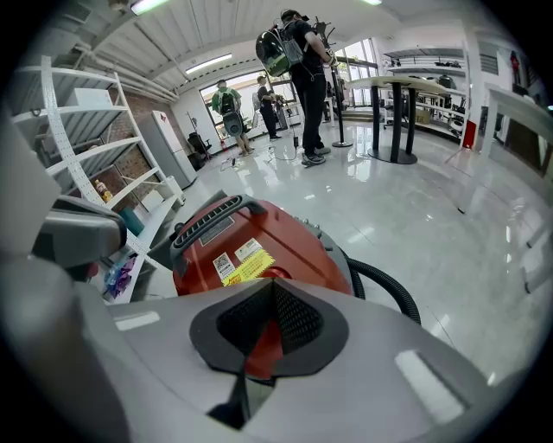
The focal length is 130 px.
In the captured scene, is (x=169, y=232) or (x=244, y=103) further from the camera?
(x=244, y=103)

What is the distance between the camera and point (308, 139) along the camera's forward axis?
115.0 centimetres

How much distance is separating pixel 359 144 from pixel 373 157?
1.605 ft

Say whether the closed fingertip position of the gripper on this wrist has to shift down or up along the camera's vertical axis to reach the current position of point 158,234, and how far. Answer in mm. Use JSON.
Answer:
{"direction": "down", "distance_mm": 151}

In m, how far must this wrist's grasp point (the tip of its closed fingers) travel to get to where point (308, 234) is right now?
0.081

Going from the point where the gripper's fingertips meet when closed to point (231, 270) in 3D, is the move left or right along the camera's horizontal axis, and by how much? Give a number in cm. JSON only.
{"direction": "left", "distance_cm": 4.2}

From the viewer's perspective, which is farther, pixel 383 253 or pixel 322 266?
pixel 383 253

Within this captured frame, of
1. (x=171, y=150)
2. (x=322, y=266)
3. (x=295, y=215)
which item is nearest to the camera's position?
(x=322, y=266)

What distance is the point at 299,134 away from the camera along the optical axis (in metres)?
2.742

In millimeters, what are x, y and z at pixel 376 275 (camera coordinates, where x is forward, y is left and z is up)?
(292, -283, -164)

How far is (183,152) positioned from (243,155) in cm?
123.8

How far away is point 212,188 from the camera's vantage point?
1638mm

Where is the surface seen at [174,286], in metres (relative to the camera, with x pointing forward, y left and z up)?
(0.666, 0.659, -0.456)

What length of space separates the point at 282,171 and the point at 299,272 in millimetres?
1339

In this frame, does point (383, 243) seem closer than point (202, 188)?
Yes

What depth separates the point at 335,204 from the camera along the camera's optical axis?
0.759 m

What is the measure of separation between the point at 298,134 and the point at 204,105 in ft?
11.690

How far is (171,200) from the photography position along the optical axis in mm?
1341

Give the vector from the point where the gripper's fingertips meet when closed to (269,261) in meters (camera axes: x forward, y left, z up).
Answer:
(0.027, -0.001, 0.006)

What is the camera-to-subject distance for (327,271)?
12.0 centimetres

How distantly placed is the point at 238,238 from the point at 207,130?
5328 millimetres

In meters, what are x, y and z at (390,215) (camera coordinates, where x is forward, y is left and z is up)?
(0.572, -0.630, 0.011)

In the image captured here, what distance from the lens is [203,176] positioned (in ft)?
7.690

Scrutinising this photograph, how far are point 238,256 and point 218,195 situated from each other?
0.237 m

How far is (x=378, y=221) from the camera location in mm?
578

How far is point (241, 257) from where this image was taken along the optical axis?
0.145 meters

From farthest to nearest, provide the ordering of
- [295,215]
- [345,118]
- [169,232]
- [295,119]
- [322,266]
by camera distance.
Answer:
[295,119] > [345,118] > [169,232] > [295,215] > [322,266]
